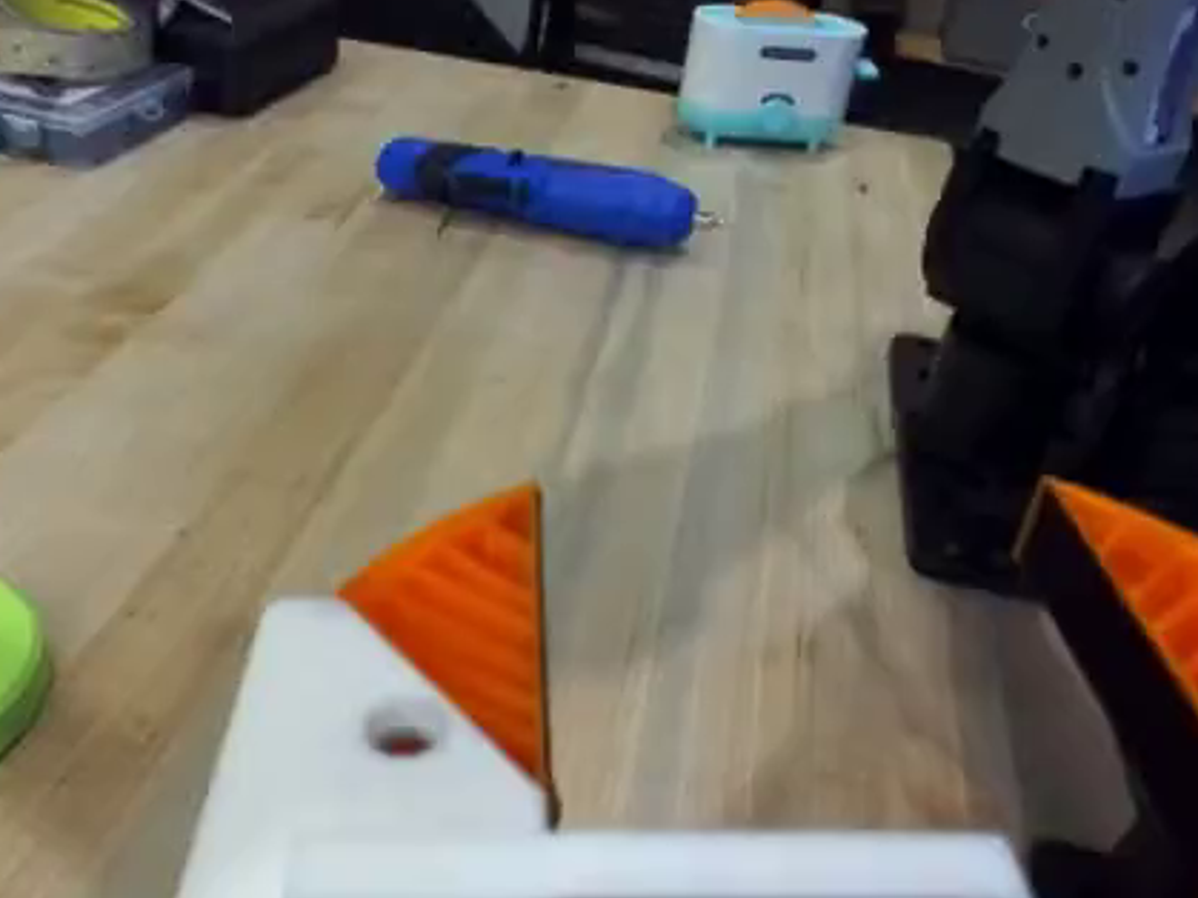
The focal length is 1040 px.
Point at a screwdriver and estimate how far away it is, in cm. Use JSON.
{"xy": [538, 193], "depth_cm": 64.7}
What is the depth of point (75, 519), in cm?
40.9
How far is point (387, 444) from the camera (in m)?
0.47
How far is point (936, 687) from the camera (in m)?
0.38
